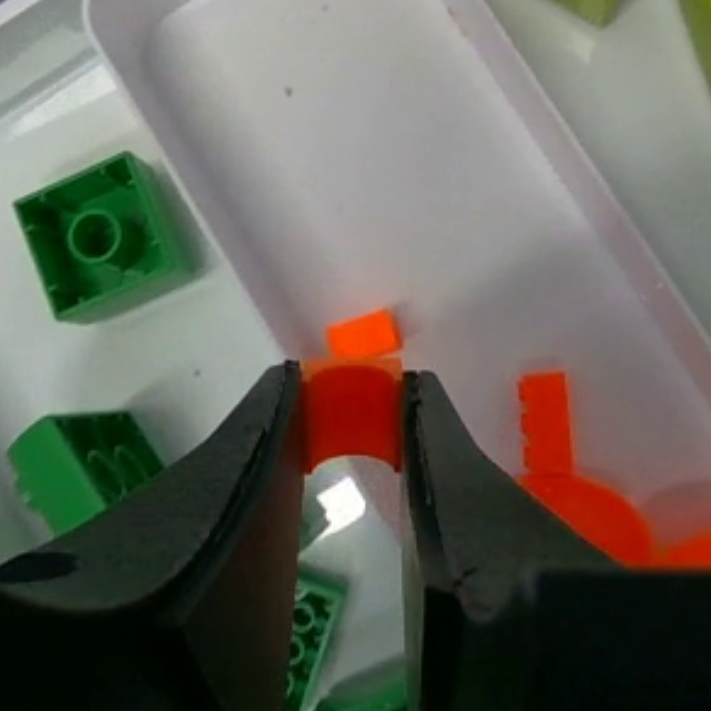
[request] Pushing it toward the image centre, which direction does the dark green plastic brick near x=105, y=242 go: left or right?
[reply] right
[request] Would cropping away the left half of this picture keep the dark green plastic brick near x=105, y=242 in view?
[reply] no
